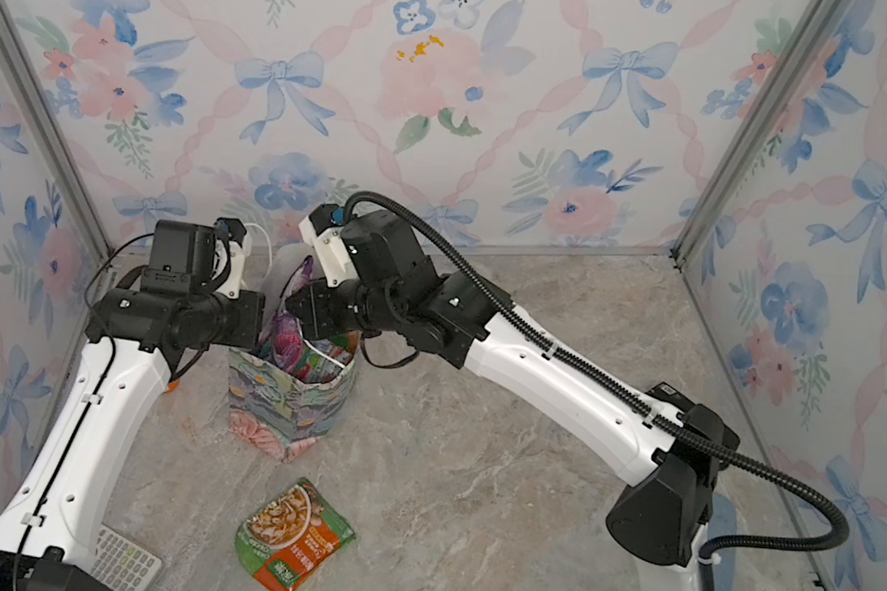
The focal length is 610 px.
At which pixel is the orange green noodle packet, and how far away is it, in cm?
(289, 536), 86.2 cm
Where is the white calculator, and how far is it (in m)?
(122, 564), 0.834 m
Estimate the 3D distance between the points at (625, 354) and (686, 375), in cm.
10.3
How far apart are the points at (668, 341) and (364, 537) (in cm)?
65.4
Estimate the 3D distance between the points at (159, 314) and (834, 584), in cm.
100.7
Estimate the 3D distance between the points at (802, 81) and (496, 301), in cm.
76.9
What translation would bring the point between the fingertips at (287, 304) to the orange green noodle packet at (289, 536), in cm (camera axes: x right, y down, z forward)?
-0.9, 32.8, 10.3
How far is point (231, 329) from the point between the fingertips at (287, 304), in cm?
9.5
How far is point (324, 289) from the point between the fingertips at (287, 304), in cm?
10.5
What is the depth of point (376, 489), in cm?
91.8
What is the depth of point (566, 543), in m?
0.868
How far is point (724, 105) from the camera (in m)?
1.023
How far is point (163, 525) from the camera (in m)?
0.885
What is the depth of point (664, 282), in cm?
119.1
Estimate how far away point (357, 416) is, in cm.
99.9
